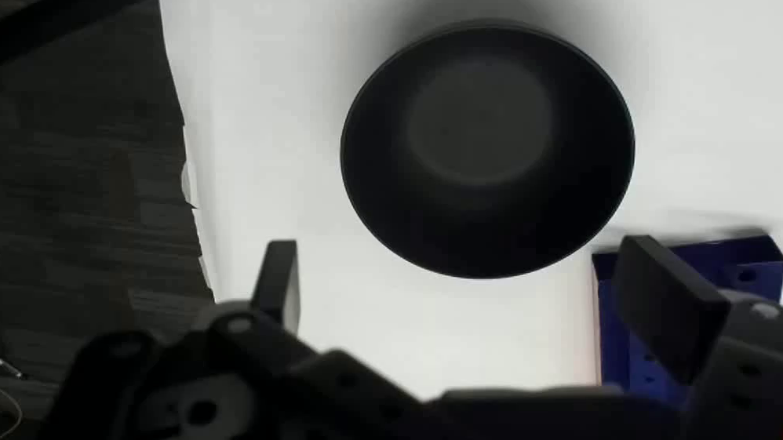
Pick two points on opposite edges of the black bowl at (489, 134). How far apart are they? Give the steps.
True size ≈ 17.9 cm
Opposite edges: (341, 149), (633, 149)
Size in the image = 633 − 341 = 292 px
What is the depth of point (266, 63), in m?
0.428
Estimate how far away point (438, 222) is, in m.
0.434
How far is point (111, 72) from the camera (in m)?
1.414
